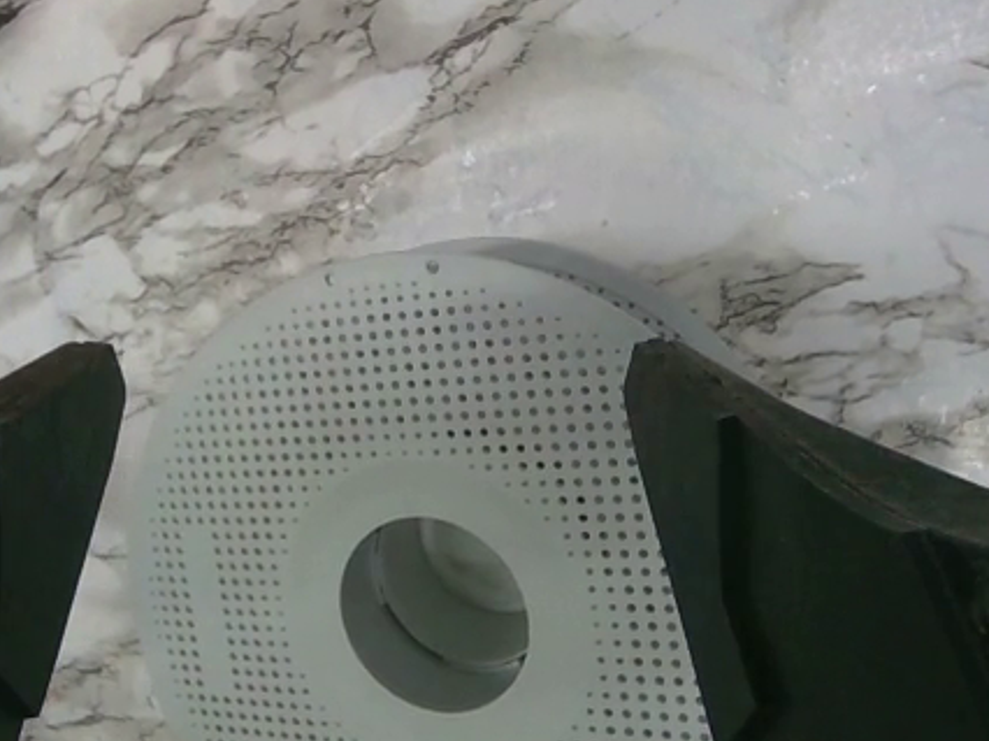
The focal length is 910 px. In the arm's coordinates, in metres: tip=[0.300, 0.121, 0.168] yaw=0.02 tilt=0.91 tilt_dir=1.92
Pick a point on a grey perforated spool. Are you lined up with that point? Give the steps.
Grey perforated spool: pixel (398, 428)
Spot straight below the gripper: (518, 314)
Error right in the image: about -0.034 m
Error up in the image: about -0.031 m
Image right, in the arm's axes = (cos(yaw), sin(yaw)) = (cos(0.02), sin(0.02)) = (1.000, 0.020)
Image up, in the arm's axes = (-sin(yaw), cos(yaw)) = (-0.020, 1.000)
Move = error right * image right + error up * image up = -0.034 * (1.000, 0.020) + (-0.031) * (-0.020, 1.000) = (-0.033, -0.032) m
New position = tip + move = (0.300, 0.121) + (-0.033, -0.032) = (0.267, 0.089) m
Distance to move = sqrt((-0.033)^2 + (-0.032)^2) = 0.046 m
Lined up (within 0.02 m)? 0.046 >= 0.02, so no
